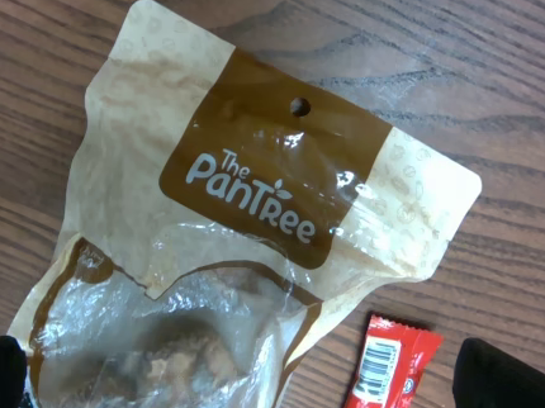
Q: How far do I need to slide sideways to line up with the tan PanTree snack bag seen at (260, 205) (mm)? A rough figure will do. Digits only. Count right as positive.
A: 11
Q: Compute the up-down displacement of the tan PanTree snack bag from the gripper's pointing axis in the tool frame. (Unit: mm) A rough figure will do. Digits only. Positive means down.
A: -7
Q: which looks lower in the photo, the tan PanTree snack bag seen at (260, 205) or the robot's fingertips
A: the robot's fingertips
